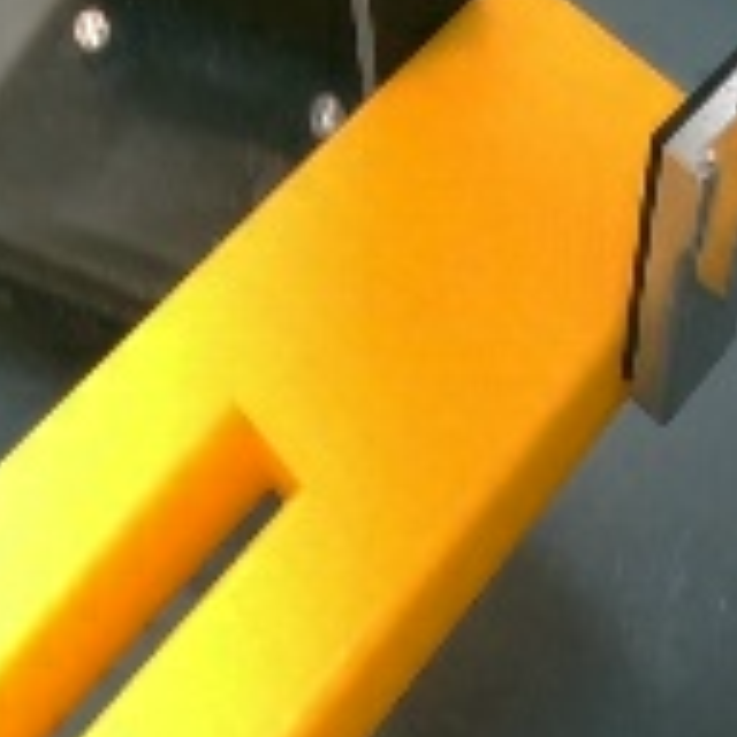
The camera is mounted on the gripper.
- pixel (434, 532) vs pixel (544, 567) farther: pixel (544, 567)
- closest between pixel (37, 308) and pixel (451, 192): pixel (451, 192)
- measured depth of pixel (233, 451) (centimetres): 14
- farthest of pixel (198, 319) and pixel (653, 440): pixel (653, 440)
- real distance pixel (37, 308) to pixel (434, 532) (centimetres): 16
